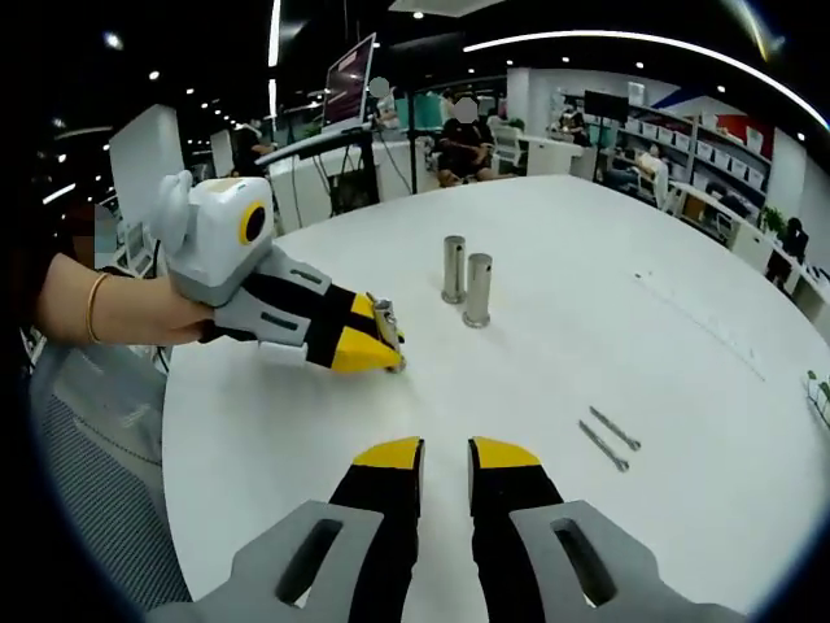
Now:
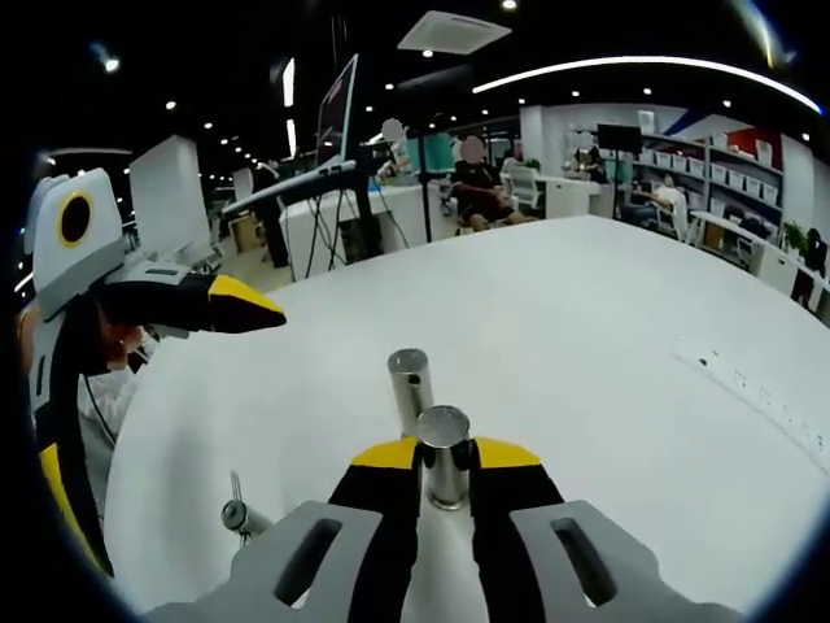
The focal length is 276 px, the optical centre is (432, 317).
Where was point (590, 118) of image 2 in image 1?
[579, 84]
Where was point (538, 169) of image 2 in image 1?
[522, 128]
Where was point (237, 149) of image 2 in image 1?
[217, 112]
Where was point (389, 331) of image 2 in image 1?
[417, 246]
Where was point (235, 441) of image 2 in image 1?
hidden
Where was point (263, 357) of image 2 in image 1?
[320, 268]
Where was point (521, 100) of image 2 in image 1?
[510, 61]
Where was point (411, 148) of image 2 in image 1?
[400, 106]
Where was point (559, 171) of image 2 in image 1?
[543, 132]
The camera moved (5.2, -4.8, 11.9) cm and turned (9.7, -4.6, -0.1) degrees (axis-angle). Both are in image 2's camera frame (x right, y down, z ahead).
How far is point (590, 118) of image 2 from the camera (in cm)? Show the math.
Match in image 1: (579, 84)
Lens distortion: too large to triangulate
Depth by eye: about 363.9 cm
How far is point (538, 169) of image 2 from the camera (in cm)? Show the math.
Match in image 1: (522, 128)
Lens distortion: too large to triangulate
Depth by eye: about 344.7 cm
